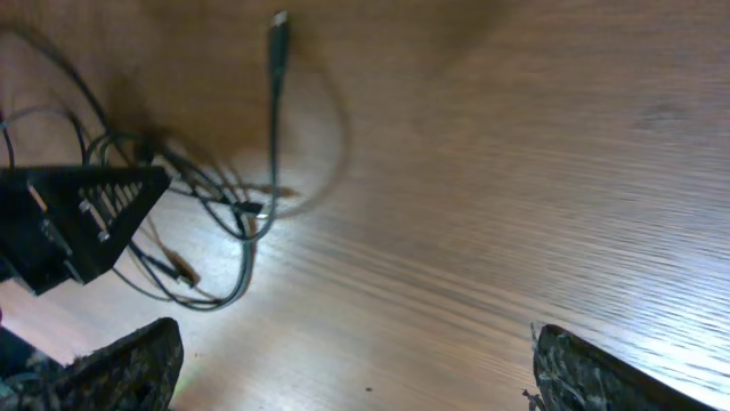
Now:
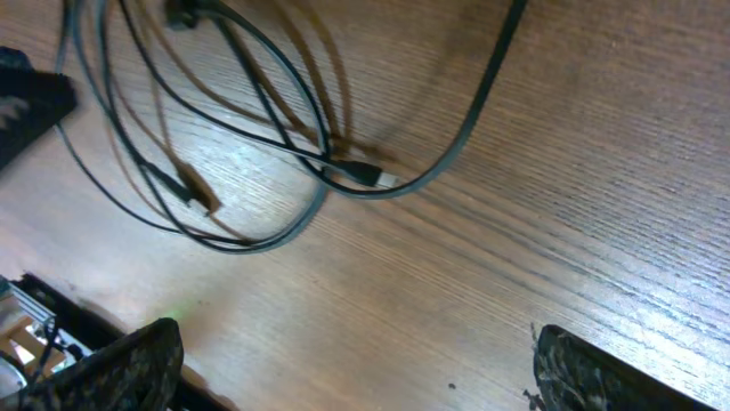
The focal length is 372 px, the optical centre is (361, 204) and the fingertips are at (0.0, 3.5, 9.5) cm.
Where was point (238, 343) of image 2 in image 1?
[247, 396]
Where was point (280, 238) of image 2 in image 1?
[235, 292]
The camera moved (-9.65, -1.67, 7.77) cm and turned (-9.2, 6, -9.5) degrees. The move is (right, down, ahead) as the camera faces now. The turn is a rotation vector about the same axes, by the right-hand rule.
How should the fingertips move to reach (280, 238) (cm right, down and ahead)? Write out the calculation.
In image 1: (235, 292)
Lens distortion: small
Corrected for the turn = (235, 292) rotated by (9.2, -6, 9.5) degrees = (185, 208)
Disparity in x = 185 - 280 = -95 px
Pixels from centre = 185 - 361 = -176 px
Depth = (focal length * move right - pixels from centre * move ahead) / disparity = (372 * (-9.65) - (-176) * 7.77) / (-95) = (-3589.8 - (-1367.52)) / (-95) = -2222.28 / (-95) = 23.4 cm
Right of the camera = (x - centre x) * depth / focal length = (280 - 361) * 23.4 / 372 = -5.1 cm
Down from the camera = (y - centre y) * depth / focal length = (238 - 204) * 23.4 / 372 = 2.1 cm
Offset = (right, down, depth) - fingertips = (-5.1, 2.1, 23.4) - (0.0, 3.5, 9.5) = (-5.1, -1.4, 13.9) cm
Between the fingers? no
